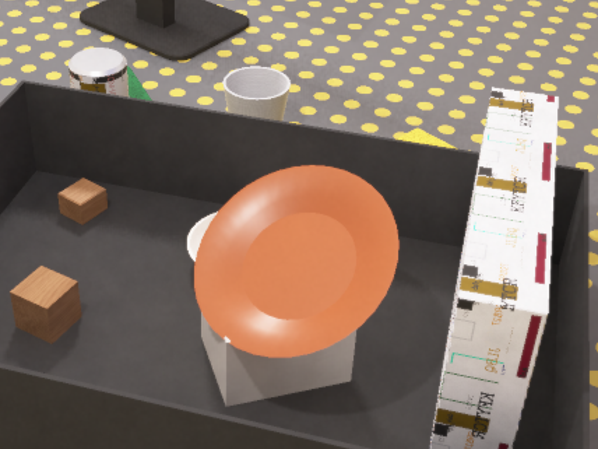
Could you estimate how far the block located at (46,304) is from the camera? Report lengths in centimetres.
About 86.5 centimeters
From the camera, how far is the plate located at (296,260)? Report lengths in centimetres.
About 82.8 centimeters
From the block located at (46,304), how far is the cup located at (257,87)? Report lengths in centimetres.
About 43.6 centimeters
